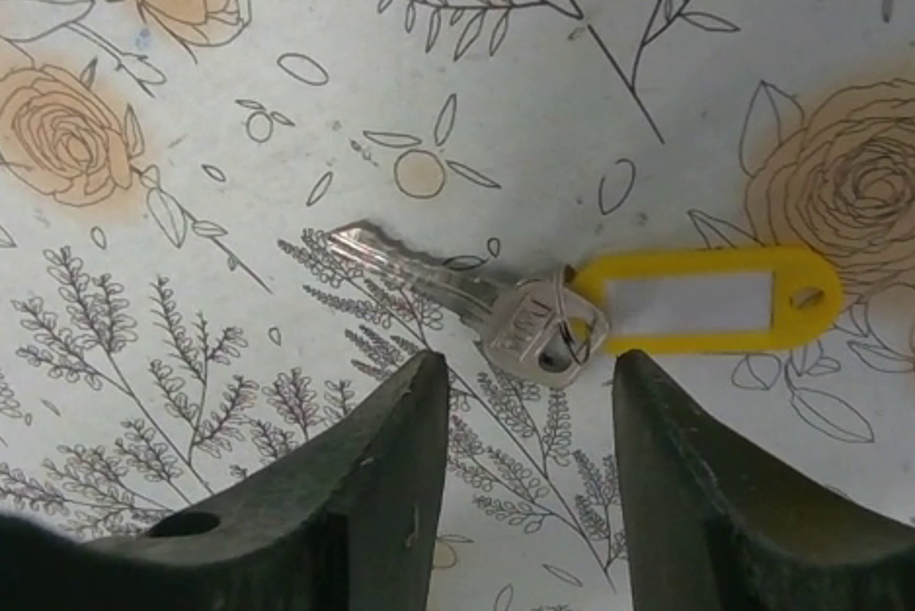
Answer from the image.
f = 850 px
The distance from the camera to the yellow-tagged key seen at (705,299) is 153 mm.
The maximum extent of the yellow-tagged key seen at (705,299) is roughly 44 mm.
